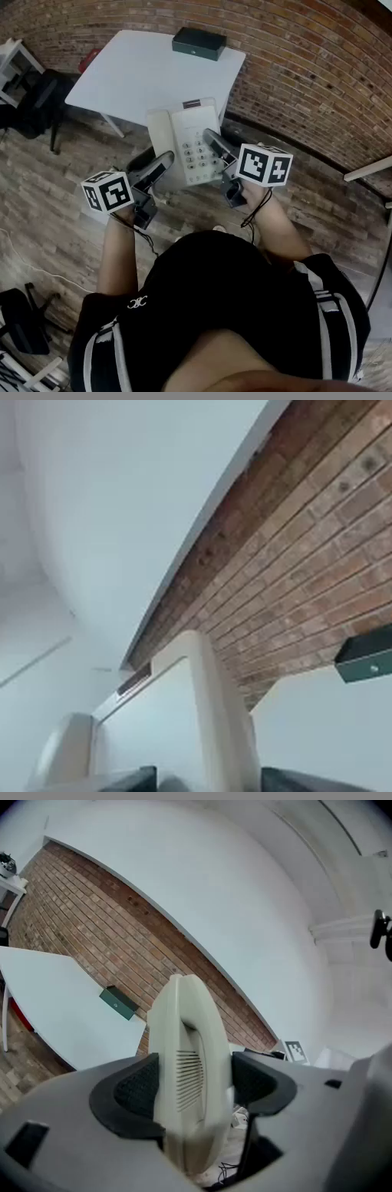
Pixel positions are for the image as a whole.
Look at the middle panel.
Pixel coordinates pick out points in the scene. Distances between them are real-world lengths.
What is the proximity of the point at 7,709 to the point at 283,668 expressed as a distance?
3097 millimetres

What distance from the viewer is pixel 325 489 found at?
0.65 metres

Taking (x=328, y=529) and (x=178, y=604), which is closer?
(x=328, y=529)

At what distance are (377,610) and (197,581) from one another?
2.598ft

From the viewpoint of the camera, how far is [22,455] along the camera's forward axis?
1.83 meters

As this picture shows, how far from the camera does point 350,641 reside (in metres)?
0.75

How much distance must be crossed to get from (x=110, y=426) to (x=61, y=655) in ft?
9.19

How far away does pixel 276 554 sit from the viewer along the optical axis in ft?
2.83

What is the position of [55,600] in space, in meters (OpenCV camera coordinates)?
(-1.850, 0.026, 3.265)

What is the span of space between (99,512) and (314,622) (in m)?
1.13

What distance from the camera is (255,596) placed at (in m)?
1.02

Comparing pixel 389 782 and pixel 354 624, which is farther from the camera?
pixel 354 624

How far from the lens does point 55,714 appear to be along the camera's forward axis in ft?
8.77

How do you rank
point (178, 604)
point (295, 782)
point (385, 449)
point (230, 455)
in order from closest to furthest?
point (295, 782) < point (385, 449) < point (230, 455) < point (178, 604)

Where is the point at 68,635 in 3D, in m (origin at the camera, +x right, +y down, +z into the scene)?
(-1.603, 0.467, 3.119)

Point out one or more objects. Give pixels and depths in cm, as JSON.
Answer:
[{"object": "box", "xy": [382, 648], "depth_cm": 57.6}]

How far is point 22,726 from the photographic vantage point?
8.157 ft

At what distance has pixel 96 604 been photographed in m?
2.20
